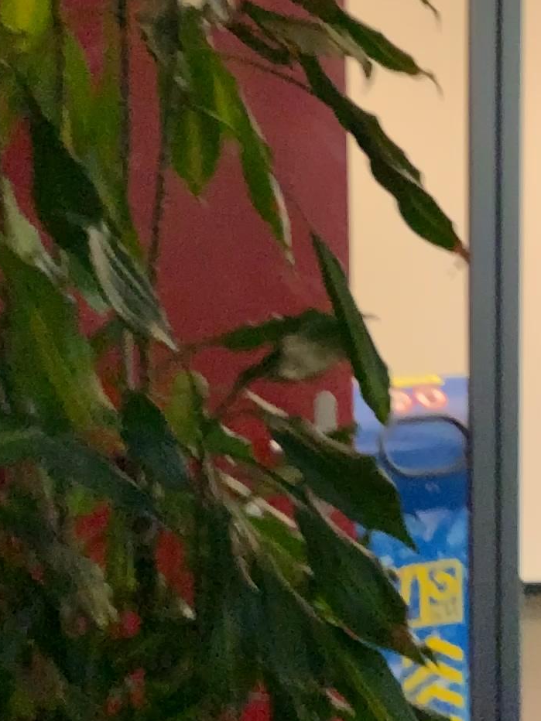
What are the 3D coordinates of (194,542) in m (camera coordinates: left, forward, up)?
(0.06, 1.07, -0.15)

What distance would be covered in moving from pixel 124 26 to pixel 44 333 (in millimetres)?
460

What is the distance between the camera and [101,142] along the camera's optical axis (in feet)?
4.24

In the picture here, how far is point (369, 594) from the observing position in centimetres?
113

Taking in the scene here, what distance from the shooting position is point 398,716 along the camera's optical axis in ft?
3.90

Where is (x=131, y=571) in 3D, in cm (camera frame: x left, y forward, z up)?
(14, 130, -22)

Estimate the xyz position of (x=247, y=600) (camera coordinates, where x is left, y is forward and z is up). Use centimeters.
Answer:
(2, 104, -20)

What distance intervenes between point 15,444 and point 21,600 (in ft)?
0.49

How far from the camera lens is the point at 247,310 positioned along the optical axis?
7.48 ft

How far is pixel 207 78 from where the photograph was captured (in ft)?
3.43

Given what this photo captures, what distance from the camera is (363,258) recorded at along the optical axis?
3811 mm

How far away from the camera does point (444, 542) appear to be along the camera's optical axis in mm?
2559

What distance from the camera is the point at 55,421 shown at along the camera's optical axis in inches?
46.6

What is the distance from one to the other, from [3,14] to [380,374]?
0.59 meters

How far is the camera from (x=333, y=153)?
2.23 meters
